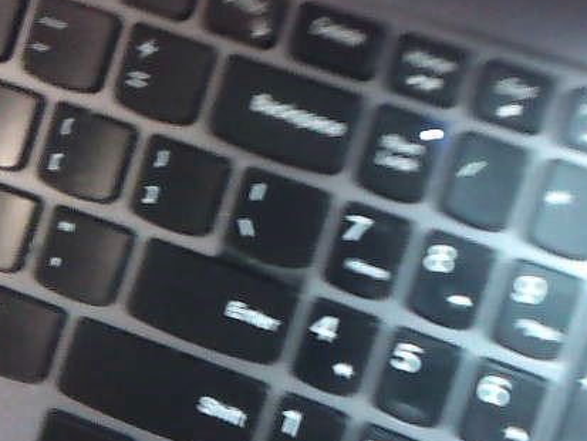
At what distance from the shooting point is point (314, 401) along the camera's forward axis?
0.12m

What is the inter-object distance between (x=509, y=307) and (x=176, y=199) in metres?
0.06

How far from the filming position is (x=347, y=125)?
11.6 cm

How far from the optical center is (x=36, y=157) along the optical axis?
0.416 ft

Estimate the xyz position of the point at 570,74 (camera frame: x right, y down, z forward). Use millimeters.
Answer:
(48, -25, 110)

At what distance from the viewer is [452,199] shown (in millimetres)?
113

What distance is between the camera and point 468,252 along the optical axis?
0.369 ft

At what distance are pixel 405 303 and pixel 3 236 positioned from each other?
0.253 ft

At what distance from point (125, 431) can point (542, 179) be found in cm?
8.9

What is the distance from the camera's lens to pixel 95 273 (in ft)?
0.41

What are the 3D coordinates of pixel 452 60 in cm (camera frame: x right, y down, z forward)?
(2.8, -2.8, 11.3)

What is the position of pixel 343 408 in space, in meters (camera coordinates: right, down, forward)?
(0.009, 0.034, 0.117)

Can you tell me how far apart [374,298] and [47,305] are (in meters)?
0.06

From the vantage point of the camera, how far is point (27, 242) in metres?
0.13

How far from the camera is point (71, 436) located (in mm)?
126

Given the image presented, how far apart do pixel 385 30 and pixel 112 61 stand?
51 millimetres

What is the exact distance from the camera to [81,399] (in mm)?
125

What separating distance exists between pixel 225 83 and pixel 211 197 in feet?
0.07
